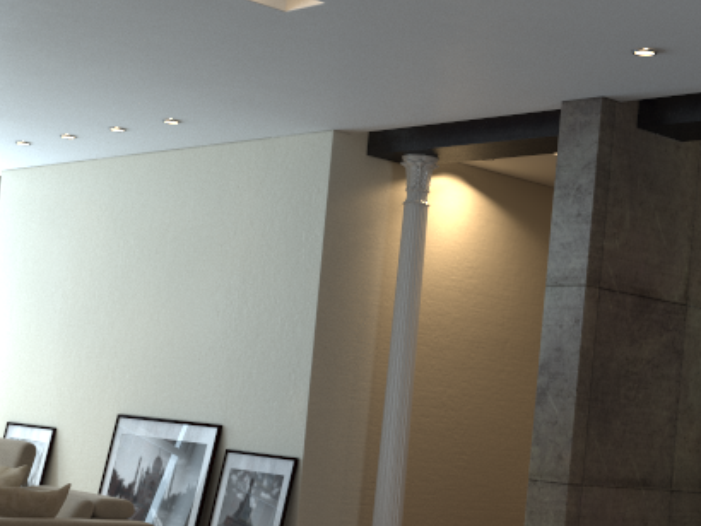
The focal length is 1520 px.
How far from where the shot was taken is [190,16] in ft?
22.8

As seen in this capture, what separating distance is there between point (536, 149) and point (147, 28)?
8.58ft

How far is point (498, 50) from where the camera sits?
707 cm

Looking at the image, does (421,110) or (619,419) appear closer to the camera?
(619,419)

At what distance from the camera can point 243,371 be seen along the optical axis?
9639mm

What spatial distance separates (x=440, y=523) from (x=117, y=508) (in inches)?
101

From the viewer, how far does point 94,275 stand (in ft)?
36.3

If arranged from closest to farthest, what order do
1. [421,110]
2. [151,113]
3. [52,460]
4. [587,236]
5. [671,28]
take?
1. [671,28]
2. [587,236]
3. [421,110]
4. [151,113]
5. [52,460]

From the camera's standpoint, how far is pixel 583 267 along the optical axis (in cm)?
772

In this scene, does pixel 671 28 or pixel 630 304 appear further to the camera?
pixel 630 304

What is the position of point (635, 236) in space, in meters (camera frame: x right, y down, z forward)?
(1.48, -0.13, 7.96)

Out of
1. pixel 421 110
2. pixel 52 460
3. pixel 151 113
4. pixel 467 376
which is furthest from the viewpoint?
pixel 52 460

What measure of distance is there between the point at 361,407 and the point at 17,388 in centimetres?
346

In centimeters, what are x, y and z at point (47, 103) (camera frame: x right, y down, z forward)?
(-185, -97, 928)

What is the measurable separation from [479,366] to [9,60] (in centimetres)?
379

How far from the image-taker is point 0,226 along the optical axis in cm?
1217

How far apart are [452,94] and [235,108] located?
1.49 metres

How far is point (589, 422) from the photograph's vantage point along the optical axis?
25.3ft

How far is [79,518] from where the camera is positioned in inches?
315

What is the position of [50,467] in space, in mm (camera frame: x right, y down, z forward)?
(-2236, 1521, 11169)

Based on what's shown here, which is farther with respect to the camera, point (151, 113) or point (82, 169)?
point (82, 169)

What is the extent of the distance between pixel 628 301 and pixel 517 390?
2601 mm

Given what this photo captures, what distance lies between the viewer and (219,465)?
31.8 feet
